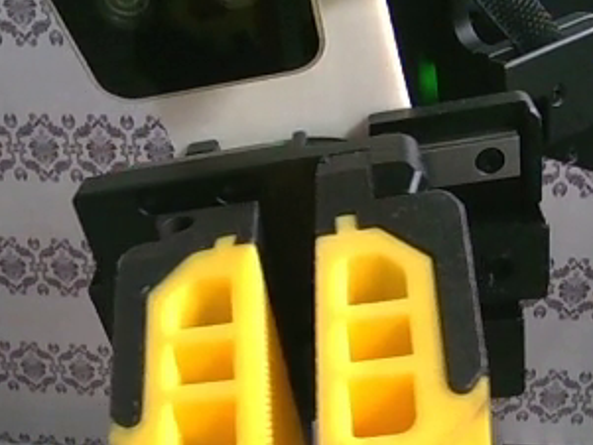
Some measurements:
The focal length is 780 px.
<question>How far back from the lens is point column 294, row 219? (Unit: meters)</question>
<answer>0.159 m</answer>
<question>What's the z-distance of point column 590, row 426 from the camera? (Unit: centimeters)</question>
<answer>84.1 cm</answer>
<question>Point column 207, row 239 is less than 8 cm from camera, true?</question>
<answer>no</answer>
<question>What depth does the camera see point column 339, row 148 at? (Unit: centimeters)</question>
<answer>15.7 cm</answer>
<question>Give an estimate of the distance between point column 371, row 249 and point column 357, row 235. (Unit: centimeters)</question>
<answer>0.4 cm</answer>
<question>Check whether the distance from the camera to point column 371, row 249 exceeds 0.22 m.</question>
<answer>no</answer>
